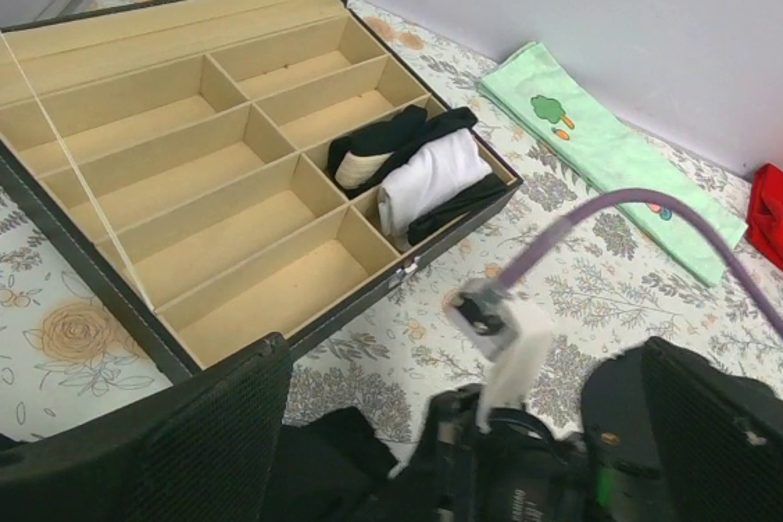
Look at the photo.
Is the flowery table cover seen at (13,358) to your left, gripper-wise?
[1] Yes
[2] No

1

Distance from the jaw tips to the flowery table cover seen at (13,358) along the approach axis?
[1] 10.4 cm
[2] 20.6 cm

1

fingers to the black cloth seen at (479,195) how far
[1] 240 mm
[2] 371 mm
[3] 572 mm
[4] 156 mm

2

